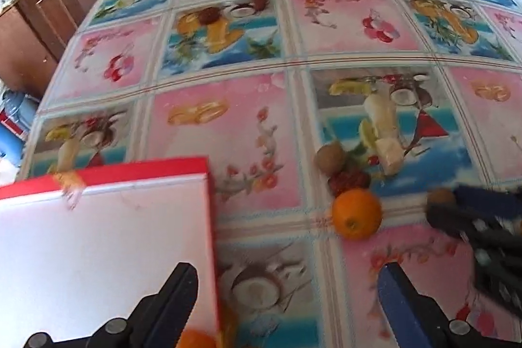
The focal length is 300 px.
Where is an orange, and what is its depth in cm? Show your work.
Pixel: (357, 213)
Opposite edges: (331, 214), (382, 214)
Span in pixels = 382 - 331 = 51 px
Real span ~ 3.1 cm
Depth = focal length * real span / span in pixels = 300 * 3.1 / 51 = 18.2 cm
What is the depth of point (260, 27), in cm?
27.8
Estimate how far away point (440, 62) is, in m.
0.250
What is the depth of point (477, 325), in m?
0.159
